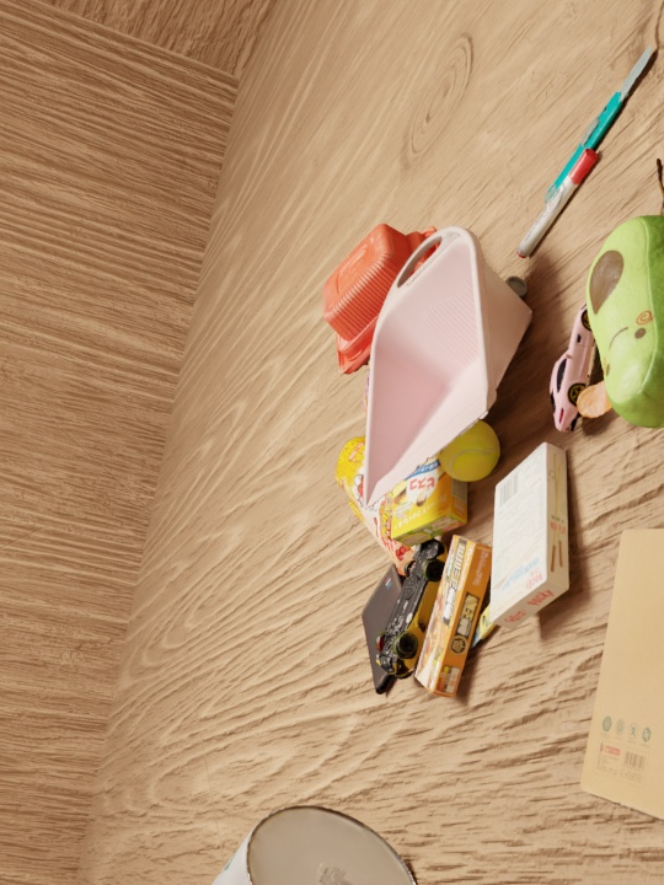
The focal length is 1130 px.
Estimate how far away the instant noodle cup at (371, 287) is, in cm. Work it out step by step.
Edge pixels: (415, 231), (342, 372)
Actual size ~ 19.2 cm
Size in the image = sqrt((415 - 342)**2 + (372 - 231)**2) = 159 px
Depth = focal length * actual size / size in the image = 1130 * 19.2 / 159 = 136.5 cm
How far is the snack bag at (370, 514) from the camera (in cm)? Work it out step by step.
Edge pixels: (346, 442), (404, 573)
Actual size ~ 17.2 cm
Size in the image = sqrt((404 - 346)**2 + (573 - 442)**2) = 143 px
Depth = focal length * actual size / size in the image = 1130 * 17.2 / 143 = 135.9 cm
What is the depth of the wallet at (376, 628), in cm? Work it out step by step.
Edge pixels: (391, 566), (381, 694)
Actual size ~ 14.9 cm
Size in the image = sqrt((391 - 381)**2 + (694 - 566)**2) = 128 px
Depth = focal length * actual size / size in the image = 1130 * 14.9 / 128 = 131.5 cm
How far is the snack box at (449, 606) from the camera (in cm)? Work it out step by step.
Edge pixels: (476, 541), (434, 694)
Actual size ~ 16.0 cm
Size in the image = sqrt((476 - 434)**2 + (694 - 541)**2) = 159 px
Depth = focal length * actual size / size in the image = 1130 * 16.0 / 159 = 113.7 cm
